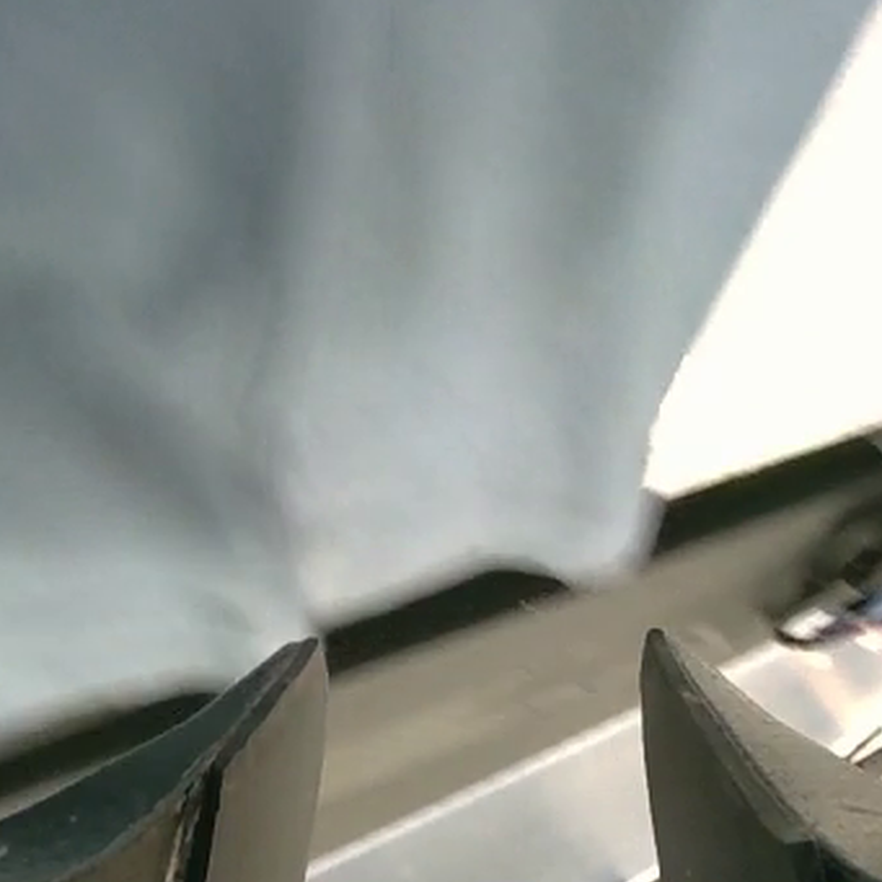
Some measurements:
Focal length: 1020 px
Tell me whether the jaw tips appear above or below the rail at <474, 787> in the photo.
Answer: above
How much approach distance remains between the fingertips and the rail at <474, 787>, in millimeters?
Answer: 91 millimeters
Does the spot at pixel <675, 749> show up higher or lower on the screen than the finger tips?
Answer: lower
